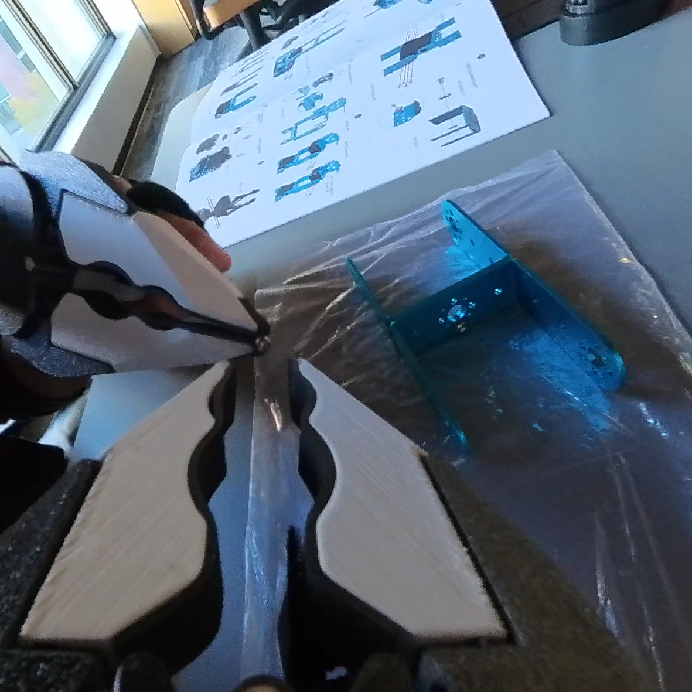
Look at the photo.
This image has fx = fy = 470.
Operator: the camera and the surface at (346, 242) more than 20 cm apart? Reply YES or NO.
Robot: YES
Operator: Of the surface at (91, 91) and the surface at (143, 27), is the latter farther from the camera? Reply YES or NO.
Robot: YES
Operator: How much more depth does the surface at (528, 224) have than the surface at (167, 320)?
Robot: Approx. 9.4 cm
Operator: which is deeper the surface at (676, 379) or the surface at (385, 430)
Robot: The surface at (676, 379)
